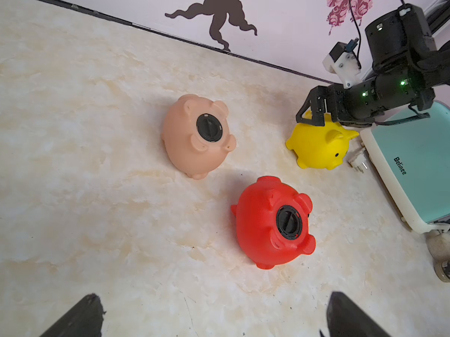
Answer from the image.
How far in front of the tool tip does the red piggy bank at <270, 210> sit along the tool axis, ignoring sideways offset?

20.9 cm

Gripper needs to go left or right to reach the red piggy bank at <270, 210>?

right

